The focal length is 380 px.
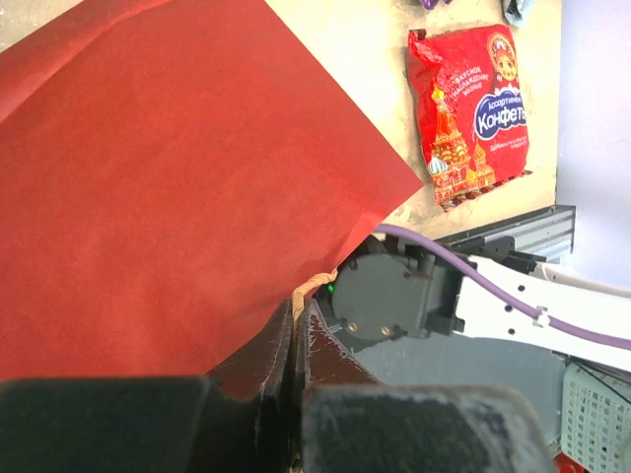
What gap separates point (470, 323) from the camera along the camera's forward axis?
0.999ft

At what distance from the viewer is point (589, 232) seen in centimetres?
75.9

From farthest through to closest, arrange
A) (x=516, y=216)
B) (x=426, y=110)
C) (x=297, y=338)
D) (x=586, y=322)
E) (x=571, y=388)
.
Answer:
1. (x=571, y=388)
2. (x=516, y=216)
3. (x=426, y=110)
4. (x=586, y=322)
5. (x=297, y=338)

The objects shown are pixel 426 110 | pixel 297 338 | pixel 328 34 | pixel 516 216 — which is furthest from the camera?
pixel 516 216

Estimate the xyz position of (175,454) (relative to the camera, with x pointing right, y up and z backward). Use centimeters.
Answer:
(-1.3, -2.0, -3.4)

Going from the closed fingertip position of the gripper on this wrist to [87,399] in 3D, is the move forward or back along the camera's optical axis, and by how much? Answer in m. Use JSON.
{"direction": "back", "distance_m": 0.113}

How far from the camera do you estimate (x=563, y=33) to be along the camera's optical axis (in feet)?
2.31

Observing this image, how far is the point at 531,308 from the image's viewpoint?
11.14 inches

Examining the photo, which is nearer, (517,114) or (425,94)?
(425,94)

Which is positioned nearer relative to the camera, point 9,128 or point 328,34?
point 9,128

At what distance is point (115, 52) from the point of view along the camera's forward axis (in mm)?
245

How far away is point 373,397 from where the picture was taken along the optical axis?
35 millimetres

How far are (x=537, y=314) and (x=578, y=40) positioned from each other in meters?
0.66

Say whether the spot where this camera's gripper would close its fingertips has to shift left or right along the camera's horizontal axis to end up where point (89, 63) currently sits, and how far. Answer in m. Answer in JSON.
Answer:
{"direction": "left", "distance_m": 0.140}

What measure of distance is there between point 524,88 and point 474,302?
518 mm

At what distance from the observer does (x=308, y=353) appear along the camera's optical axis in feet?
0.30

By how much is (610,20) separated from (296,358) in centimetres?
84.6

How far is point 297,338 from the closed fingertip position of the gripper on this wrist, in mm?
43

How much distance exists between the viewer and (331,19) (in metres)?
0.46

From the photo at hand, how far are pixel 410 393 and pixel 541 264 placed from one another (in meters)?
0.54

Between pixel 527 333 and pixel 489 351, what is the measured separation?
475 millimetres

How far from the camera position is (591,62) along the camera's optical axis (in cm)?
68.3

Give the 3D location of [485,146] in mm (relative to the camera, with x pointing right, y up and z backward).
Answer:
(234, 133, -541)

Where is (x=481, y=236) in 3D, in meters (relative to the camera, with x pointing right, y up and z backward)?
(0.278, 0.005, -0.660)

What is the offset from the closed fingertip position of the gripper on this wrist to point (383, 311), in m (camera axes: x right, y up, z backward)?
(0.048, -0.021, -0.097)

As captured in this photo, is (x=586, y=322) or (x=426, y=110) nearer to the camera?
(x=586, y=322)

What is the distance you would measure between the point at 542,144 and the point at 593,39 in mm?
194
